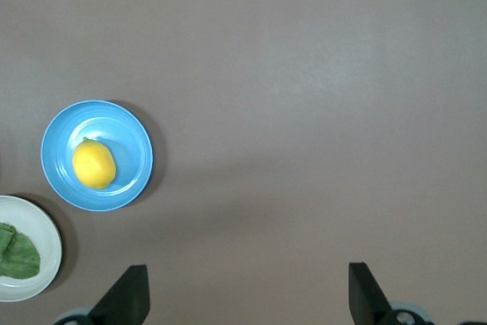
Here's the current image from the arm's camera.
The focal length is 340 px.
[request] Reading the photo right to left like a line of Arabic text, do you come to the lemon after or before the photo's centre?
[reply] After
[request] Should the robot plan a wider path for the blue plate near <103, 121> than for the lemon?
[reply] Yes
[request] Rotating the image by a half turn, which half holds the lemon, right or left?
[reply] Right
